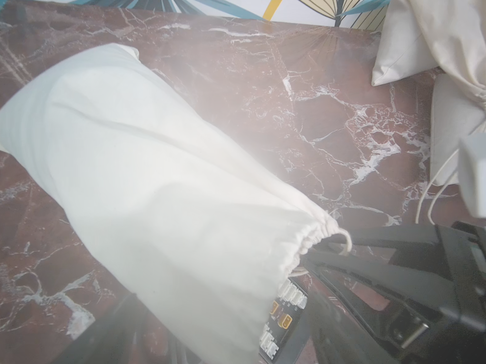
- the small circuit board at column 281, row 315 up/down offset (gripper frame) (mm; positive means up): -99
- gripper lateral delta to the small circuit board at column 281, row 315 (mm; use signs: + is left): -55
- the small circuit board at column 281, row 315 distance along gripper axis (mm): 56
